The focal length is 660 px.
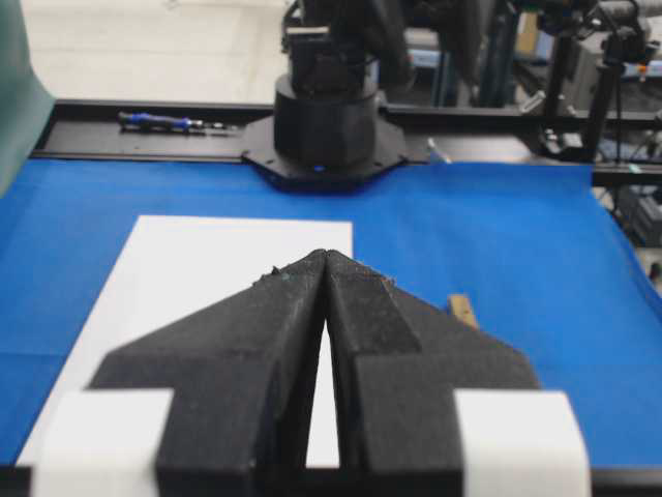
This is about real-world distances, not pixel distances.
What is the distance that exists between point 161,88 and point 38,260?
235.6cm

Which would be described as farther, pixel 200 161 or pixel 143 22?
pixel 143 22

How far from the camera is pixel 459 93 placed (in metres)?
2.02

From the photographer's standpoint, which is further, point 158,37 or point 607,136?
point 158,37

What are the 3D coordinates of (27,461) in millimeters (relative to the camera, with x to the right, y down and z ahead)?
(-40, 30, 90)

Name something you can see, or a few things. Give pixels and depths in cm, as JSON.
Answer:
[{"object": "white board", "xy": [208, 260], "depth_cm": 62.6}]

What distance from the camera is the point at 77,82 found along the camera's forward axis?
2.87 metres

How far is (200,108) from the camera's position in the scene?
36.66 inches

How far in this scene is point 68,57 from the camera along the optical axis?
311.5 centimetres

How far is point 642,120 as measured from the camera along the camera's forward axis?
37.06 inches

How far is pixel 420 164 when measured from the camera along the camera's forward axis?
2.665 feet

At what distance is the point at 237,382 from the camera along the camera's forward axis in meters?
0.06

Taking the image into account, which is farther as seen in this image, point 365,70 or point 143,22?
point 143,22

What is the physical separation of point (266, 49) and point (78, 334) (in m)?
3.36

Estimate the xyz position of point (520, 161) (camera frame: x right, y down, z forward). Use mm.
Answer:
(259, -108, 848)

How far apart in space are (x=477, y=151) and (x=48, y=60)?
2.77m

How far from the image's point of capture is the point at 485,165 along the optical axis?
0.79 m

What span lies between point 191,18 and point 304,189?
325.3 centimetres
